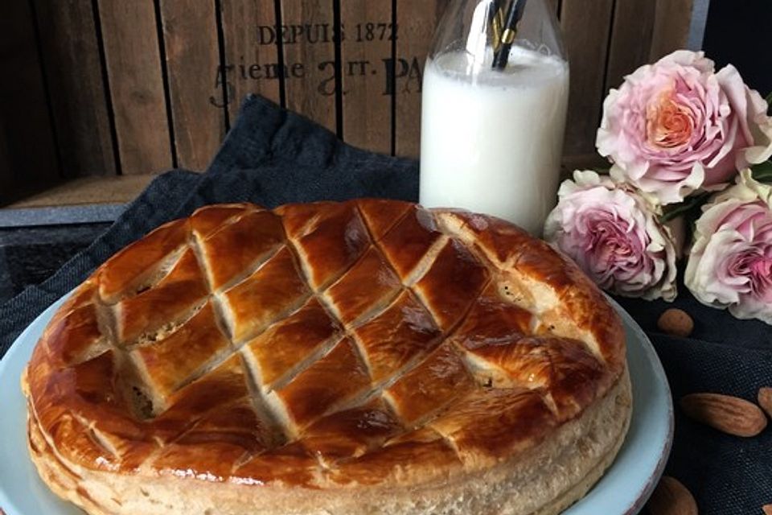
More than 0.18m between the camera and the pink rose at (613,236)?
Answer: Yes.
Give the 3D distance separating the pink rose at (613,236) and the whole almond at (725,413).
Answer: 0.072m.
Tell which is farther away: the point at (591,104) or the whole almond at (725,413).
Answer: The point at (591,104).
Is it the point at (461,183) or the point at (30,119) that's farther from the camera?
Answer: The point at (30,119).
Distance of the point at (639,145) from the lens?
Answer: 0.426m.
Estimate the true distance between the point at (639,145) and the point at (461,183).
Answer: 0.059m.
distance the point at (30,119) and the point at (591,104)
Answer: 0.231m.
